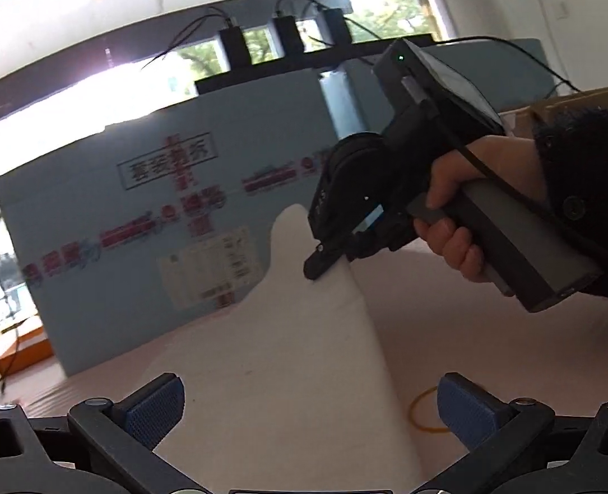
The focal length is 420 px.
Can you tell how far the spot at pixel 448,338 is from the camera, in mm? Approximately 277 mm
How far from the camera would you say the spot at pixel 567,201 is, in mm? Approximately 176 mm
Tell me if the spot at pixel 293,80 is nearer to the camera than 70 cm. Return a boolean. True
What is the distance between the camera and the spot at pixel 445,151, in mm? Approximately 239 mm
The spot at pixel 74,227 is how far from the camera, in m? Approximately 0.469 m
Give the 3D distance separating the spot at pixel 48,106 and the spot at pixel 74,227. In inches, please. Approximately 108.2 in
